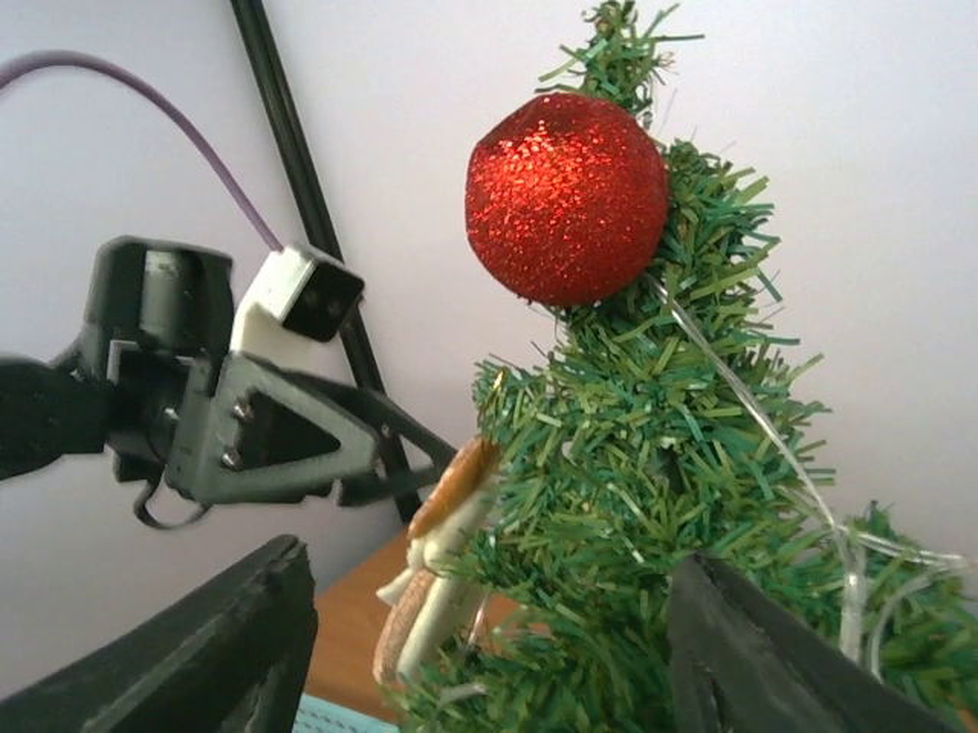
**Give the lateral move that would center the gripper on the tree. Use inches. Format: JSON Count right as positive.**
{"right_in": 1.7}

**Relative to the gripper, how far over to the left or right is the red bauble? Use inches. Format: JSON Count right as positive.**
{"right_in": 0.5}

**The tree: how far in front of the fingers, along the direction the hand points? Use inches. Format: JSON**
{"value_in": 2.9}

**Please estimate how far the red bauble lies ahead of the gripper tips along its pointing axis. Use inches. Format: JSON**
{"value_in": 2.3}

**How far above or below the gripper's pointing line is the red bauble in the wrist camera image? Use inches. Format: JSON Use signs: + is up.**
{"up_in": 1.9}

